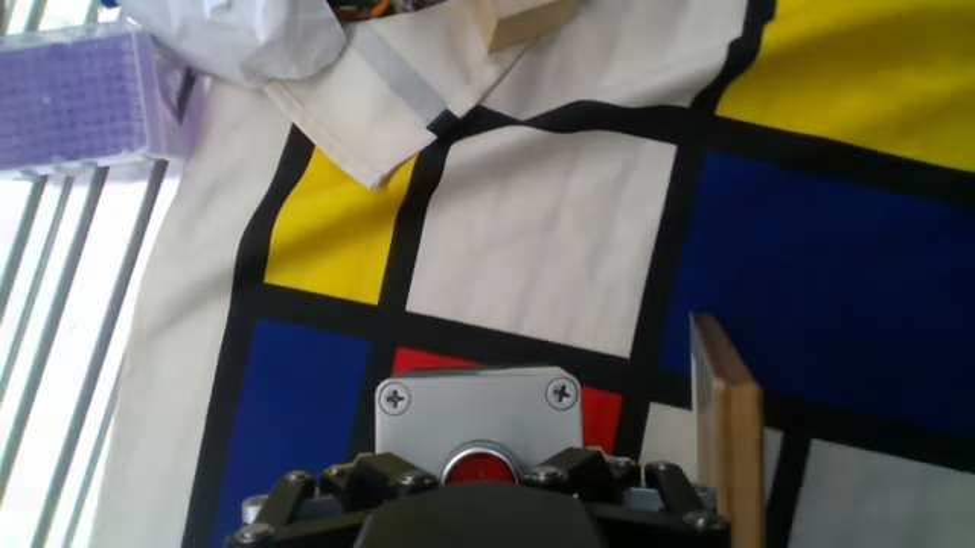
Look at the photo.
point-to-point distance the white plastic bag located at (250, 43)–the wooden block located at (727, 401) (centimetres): 37
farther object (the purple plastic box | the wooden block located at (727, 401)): purple plastic box
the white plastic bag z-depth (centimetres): 45
